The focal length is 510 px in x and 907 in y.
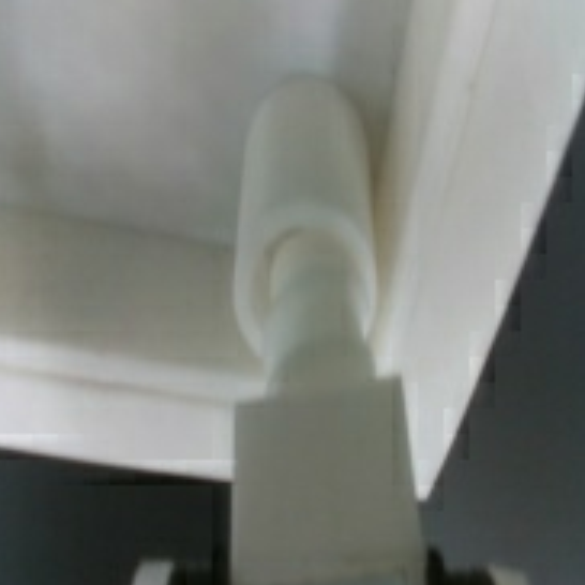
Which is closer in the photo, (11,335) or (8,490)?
(11,335)

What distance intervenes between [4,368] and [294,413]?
0.088 m

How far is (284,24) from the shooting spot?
11.6cm

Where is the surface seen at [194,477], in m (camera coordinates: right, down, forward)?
(-0.040, 0.042, 0.207)

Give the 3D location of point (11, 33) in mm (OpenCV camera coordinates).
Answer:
(-65, -33, 118)

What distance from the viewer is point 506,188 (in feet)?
0.337

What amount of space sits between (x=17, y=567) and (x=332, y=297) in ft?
0.729

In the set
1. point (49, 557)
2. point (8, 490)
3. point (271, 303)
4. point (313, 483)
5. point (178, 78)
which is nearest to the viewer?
point (313, 483)

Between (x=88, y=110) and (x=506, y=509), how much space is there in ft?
0.598

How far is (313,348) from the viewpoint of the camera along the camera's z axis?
0.082 m

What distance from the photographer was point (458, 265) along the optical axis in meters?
0.112

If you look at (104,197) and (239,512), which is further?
(104,197)

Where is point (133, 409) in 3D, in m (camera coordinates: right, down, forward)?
(-0.042, 0.018, 0.135)

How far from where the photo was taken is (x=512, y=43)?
89mm

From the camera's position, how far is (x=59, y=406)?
0.134 metres

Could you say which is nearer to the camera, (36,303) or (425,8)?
(425,8)

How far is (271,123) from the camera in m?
0.117

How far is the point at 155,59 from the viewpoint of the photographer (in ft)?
0.393

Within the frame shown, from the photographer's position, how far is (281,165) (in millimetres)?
110

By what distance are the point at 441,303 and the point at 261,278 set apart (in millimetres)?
43

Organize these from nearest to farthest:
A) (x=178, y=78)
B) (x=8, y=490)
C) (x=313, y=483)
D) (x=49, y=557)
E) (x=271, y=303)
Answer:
(x=313, y=483) < (x=271, y=303) < (x=178, y=78) < (x=8, y=490) < (x=49, y=557)

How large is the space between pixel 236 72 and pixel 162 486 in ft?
0.407
